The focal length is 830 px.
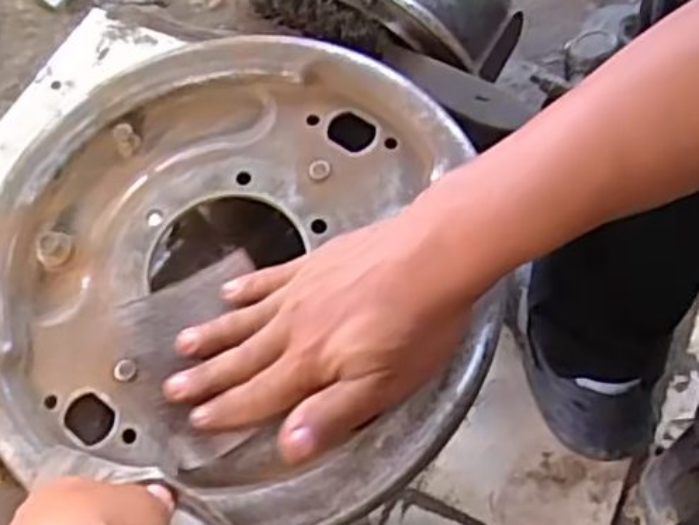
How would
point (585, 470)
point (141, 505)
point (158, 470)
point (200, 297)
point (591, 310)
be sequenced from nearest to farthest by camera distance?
point (141, 505), point (158, 470), point (200, 297), point (591, 310), point (585, 470)

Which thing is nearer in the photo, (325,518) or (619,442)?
(325,518)

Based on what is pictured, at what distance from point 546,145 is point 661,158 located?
49 mm

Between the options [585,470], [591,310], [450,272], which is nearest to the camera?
[450,272]

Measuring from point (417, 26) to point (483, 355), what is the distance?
23.0 centimetres

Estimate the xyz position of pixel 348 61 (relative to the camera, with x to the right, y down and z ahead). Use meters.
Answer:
(-0.001, -0.122, 0.501)

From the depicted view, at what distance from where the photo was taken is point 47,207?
0.495m

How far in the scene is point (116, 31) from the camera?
103.7cm

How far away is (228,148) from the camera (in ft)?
1.641

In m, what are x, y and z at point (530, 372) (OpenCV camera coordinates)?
(0.170, 0.103, 0.781)

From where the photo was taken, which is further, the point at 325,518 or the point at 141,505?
the point at 325,518

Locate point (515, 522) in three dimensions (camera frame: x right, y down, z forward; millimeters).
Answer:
(147, 231, 740)

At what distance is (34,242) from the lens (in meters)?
0.489

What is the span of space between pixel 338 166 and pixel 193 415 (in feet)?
0.539

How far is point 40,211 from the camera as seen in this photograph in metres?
0.493

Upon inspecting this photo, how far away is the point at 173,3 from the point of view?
3.533 feet

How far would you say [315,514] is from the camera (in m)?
0.402

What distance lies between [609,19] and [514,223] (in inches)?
25.96

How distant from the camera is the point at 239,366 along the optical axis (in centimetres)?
42.6

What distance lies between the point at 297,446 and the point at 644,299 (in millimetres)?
381

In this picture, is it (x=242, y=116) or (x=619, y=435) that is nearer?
(x=242, y=116)

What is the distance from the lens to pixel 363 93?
495 millimetres

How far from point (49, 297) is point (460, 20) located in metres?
0.320
